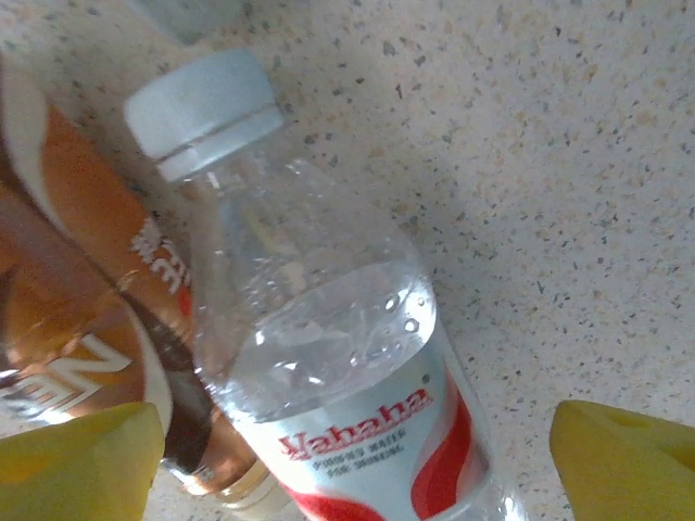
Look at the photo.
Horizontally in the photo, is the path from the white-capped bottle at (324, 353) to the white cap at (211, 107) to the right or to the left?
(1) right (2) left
2
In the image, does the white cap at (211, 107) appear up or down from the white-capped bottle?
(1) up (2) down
1
